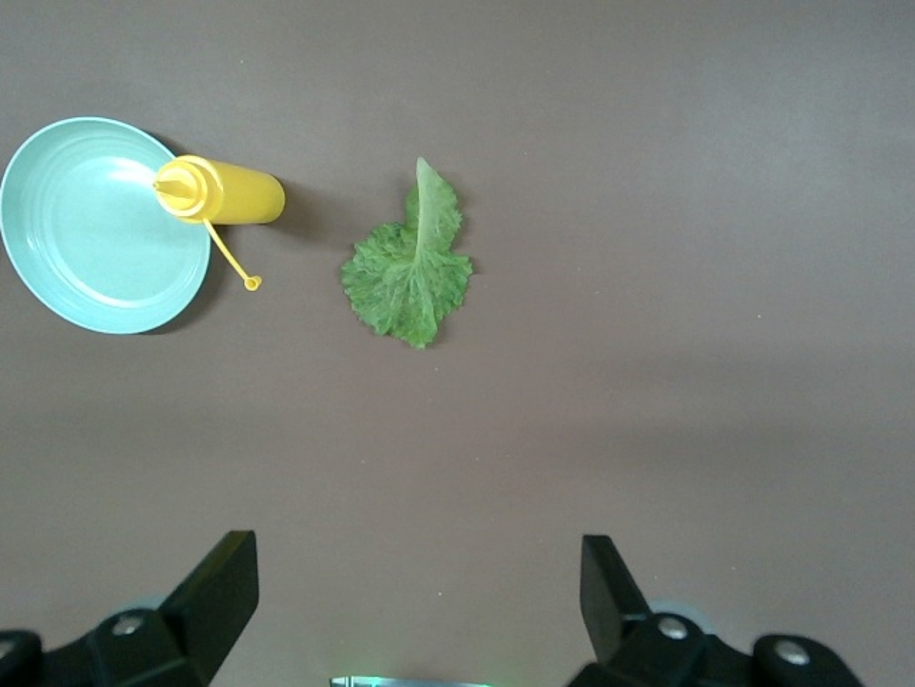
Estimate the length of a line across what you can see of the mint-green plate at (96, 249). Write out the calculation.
Physical size ~ 19.9 cm
Opposite edges: (55, 123), (145, 330)
Apparent size = sqrt((145 - 55)**2 + (330 - 123)**2) = 226 px
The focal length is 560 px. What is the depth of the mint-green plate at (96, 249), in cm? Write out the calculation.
Distance = focal length * physical size / apparent size = 560 * 19.9 / 226 = 49.3 cm
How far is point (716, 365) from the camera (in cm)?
55.3
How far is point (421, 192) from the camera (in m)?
0.493
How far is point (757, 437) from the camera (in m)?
0.569
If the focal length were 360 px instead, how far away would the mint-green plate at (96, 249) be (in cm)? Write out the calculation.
Distance = focal length * physical size / apparent size = 360 * 19.9 / 226 = 31.7 cm
